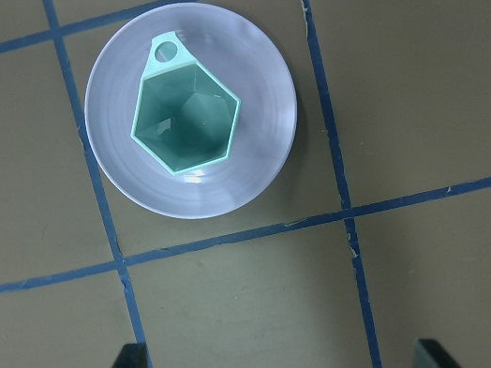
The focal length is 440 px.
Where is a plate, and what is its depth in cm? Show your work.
Pixel: (237, 52)
Opposite edges: (190, 3), (190, 218)
Apparent size = 218 − 3 = 215 px
Real size ≈ 20.3 cm
Distance = focal length × real size / apparent size = 440 × 20.3 / 215 = 41.5 cm
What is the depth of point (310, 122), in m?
0.43
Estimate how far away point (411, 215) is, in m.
0.45
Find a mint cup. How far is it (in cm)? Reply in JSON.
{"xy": [187, 111], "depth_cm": 43.2}
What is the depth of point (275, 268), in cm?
46.3
